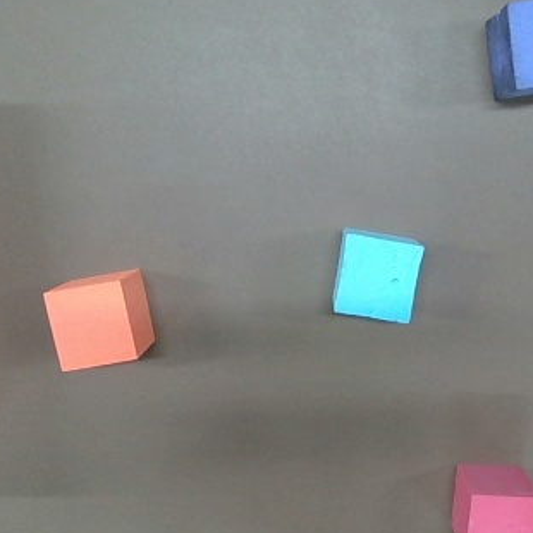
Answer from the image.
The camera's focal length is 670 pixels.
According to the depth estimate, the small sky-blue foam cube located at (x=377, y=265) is 19in from the camera.
